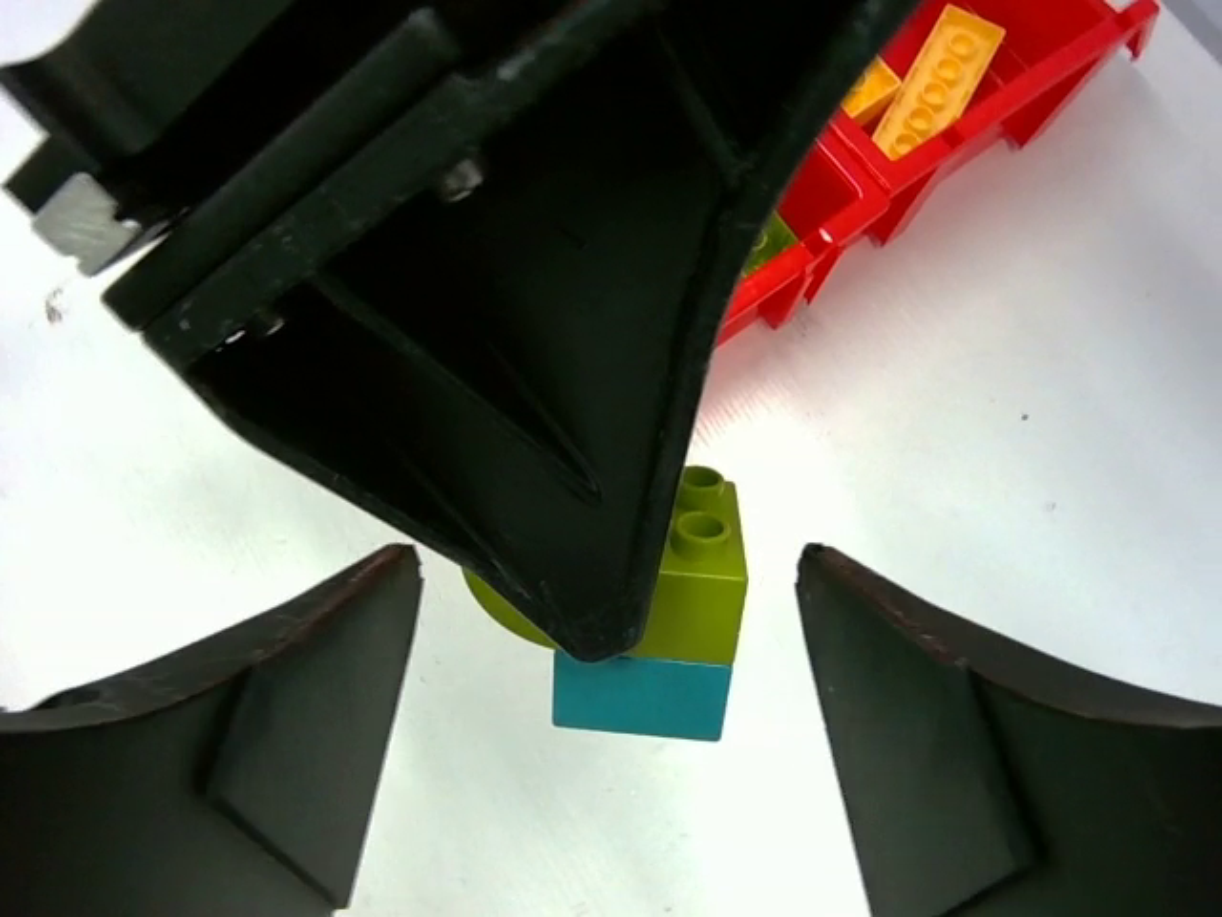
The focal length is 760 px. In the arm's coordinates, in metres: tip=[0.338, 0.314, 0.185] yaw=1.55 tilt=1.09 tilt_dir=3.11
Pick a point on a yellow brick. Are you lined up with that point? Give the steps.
Yellow brick: pixel (944, 77)
Spot straight below the gripper: (604, 560)
Error right in the picture: about 0.162 m
Error up in the picture: about 0.242 m
Picture right, in the arm's axes = (cos(yaw), sin(yaw)) = (cos(1.55), sin(1.55)) = (0.021, 1.000)
Picture up, in the arm's axes = (-sin(yaw), cos(yaw)) = (-1.000, 0.021)
Move = error right * picture right + error up * picture up = 0.162 * (0.021, 1.000) + 0.242 * (-1.000, 0.021) = (-0.239, 0.167) m
New position = tip + move = (0.338, 0.314) + (-0.239, 0.167) = (0.099, 0.481) m
Distance to move = sqrt((-0.239)^2 + 0.167^2) = 0.292 m
Lined up (within 0.02 m)? 0.292 >= 0.02, so no
